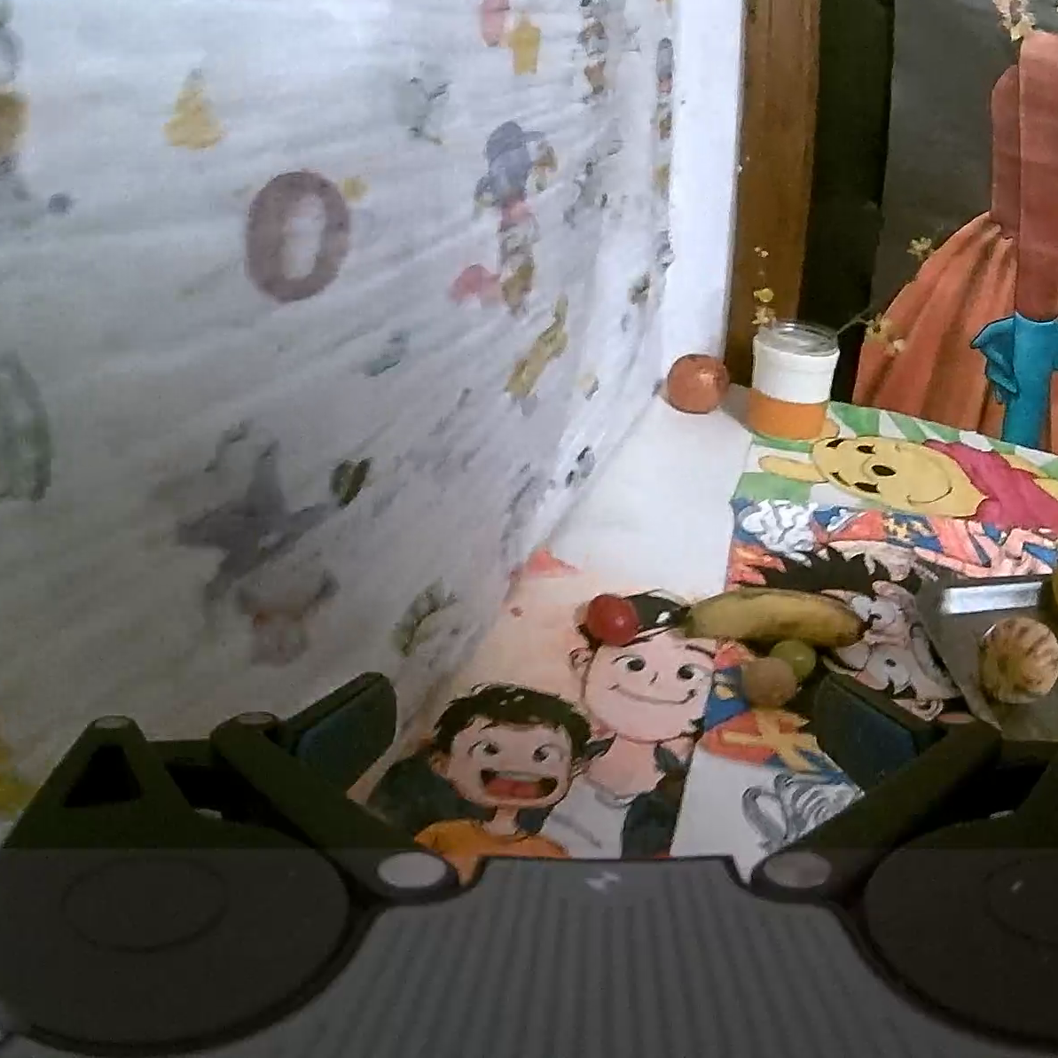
Operator: For a time-of-flight sensor at the lens, would the orange-red fruit @ x=699, y=382 or the banana return its echo earlier? Answer the orange-red fruit @ x=699, y=382 or the banana.
Robot: the banana
Operator: Is the small red fruit @ x=610, y=620 the wrong answer to 'which is more to the left in this image, the small red fruit @ x=610, y=620 or the white-and-orange jar?'
Robot: no
Operator: If the gripper were directly over the small red fruit @ x=610, y=620 but should be over the white-and-orange jar, which way should it shift to correct the error, right or left?
Robot: right
Operator: If the image is covered over from the top downward, is the small red fruit @ x=610, y=620 hidden before the white-and-orange jar?
Robot: no
Operator: To keep the part of the metal tray @ x=990, y=595 in the shot while discarding one half, left or right, which half goes?
Robot: left
Operator: If this photo were flipped horizontally, which side would the banana be on, left or right?
Robot: left
